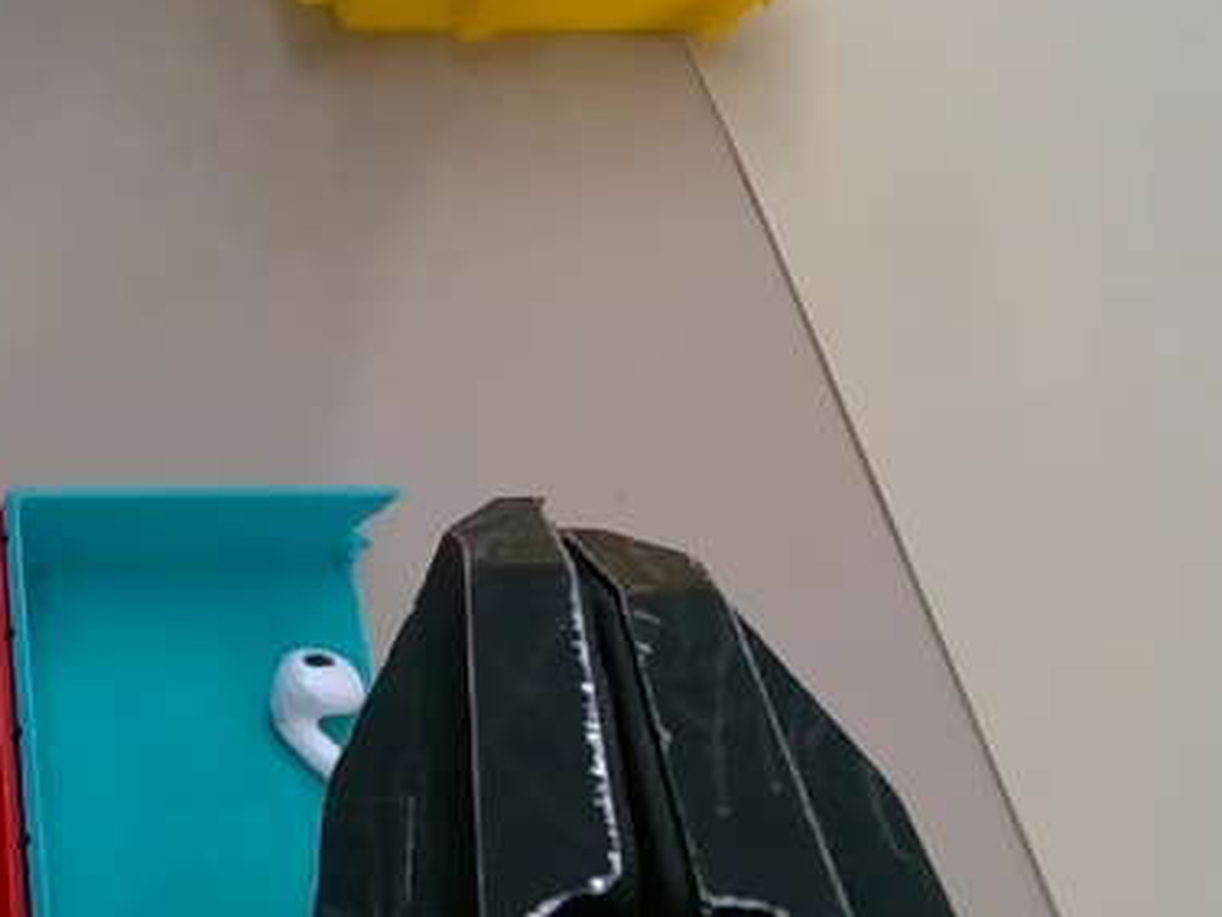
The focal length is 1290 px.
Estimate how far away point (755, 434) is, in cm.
33.0
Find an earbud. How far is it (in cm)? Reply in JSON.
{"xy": [316, 687], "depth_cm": 23.2}
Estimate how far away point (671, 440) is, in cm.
31.7
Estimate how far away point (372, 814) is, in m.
0.065
